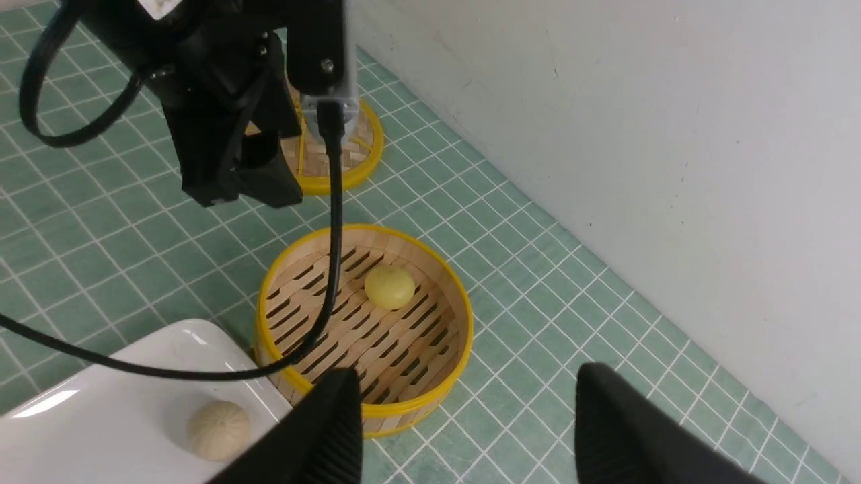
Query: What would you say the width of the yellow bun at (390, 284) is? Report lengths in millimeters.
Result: I'd put it at 54 mm.
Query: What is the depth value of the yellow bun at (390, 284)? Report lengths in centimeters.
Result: 65.5 cm from the camera.
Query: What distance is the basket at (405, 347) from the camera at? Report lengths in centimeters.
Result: 65.6 cm.
